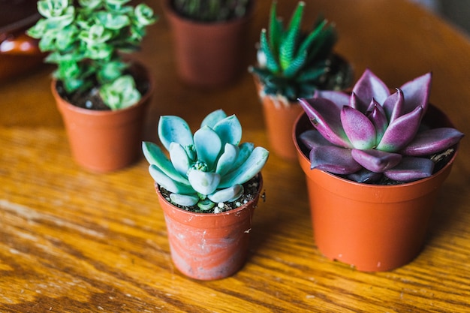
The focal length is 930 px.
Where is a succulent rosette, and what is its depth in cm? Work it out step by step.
Location: (375, 130)
Edges: (302, 133), (462, 135)
Size in pixels = √((462 − 302)² + (135 − 133)²) = 160 px
Physical size ≈ 8.3 cm
Depth = focal length × physical size / size in pixels = 930 × 8.3 / 160 = 48.2 cm
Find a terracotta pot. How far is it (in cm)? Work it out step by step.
Location: (371, 212)
Edges: (311, 209), (429, 215)
Size in pixels = √((429 − 311)² + (215 − 209)²) = 118 px
Physical size ≈ 6.3 cm
Depth = focal length × physical size / size in pixels = 930 × 6.3 / 118 = 49.7 cm
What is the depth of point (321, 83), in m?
0.58
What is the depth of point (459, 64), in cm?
65.5
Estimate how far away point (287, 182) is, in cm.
57.3
